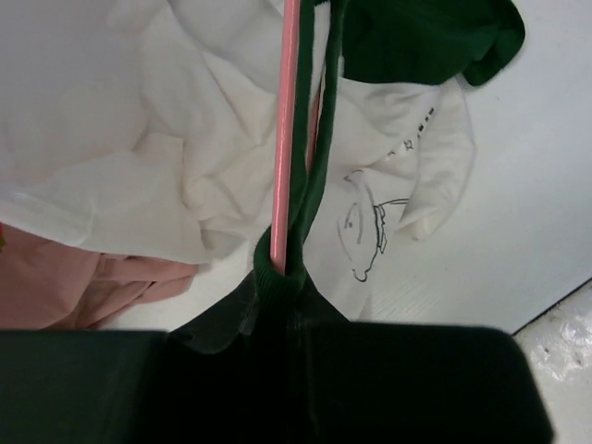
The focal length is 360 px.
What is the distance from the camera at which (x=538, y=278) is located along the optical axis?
0.408 metres

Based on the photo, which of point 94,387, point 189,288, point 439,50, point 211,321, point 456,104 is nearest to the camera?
point 94,387

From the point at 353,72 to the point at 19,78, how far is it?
0.896 feet

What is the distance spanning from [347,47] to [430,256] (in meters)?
0.246

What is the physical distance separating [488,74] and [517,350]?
44.4 centimetres

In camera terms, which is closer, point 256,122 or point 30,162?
point 30,162

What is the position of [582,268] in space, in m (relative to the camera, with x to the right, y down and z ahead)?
(0.325, 0.046, 0.401)

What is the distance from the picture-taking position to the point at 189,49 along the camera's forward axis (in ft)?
1.334

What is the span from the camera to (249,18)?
16.73 inches

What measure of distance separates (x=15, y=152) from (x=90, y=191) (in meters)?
0.055

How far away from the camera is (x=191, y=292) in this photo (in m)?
0.463

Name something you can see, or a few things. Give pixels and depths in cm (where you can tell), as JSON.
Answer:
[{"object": "hanger", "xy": [287, 120]}, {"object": "t-shirt", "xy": [407, 139], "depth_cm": 36.6}]

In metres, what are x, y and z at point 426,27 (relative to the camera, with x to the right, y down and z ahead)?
(0.126, -0.188, 0.336)

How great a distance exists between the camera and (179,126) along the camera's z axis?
42.7 centimetres

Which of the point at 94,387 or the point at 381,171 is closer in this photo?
the point at 94,387

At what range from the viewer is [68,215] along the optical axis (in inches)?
8.91

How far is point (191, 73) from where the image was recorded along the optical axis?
408 millimetres

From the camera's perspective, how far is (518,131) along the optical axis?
0.398 m
